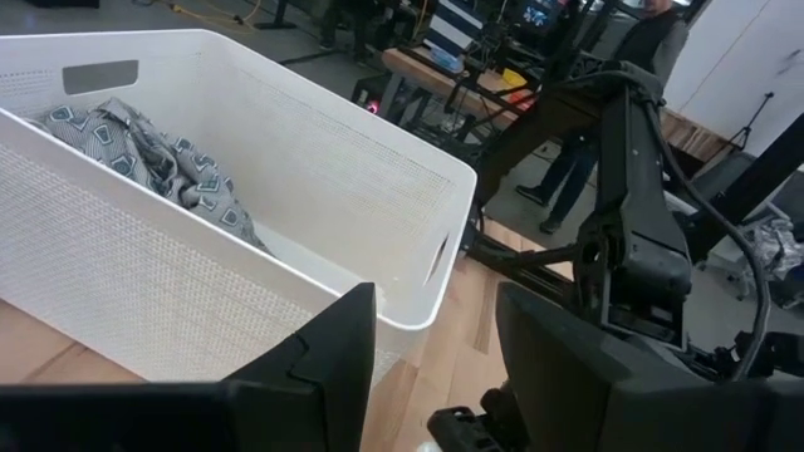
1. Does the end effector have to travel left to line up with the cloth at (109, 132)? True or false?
true
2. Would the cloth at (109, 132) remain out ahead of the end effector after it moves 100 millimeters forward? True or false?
true
